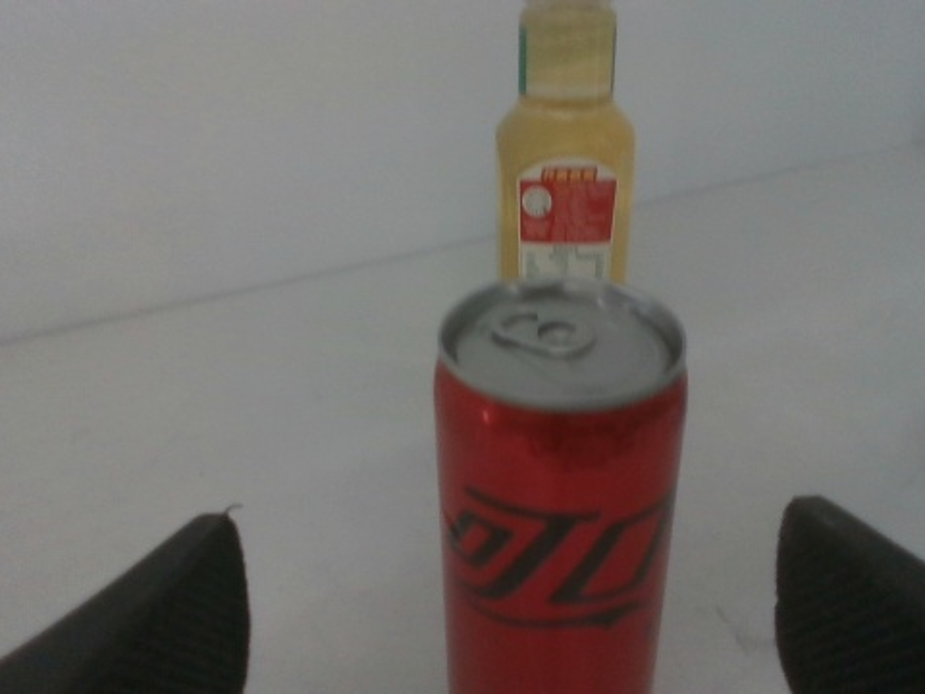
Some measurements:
Input: Compared with the jaws, is the can at pixel 557,519 on the left or the right? Answer in JSON.
Output: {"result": "right"}
Input: How far ahead of the fingertips, in the direction they point, is the can at pixel 557,519 in cm? A rough figure will do. Answer in JSON.
Output: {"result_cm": 5}
